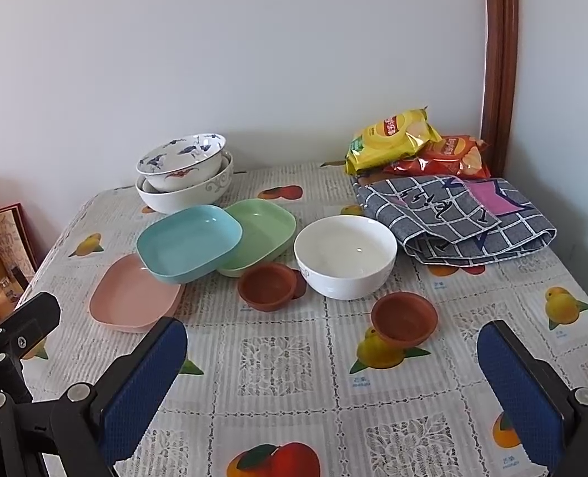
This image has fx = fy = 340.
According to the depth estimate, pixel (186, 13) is 550 mm from the camera.
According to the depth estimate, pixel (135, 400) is 79 mm from the camera.
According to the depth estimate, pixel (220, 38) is 587 mm from the camera.
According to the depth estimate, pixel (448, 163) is 555 mm from the camera.
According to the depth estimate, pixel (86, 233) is 607 mm from the camera.
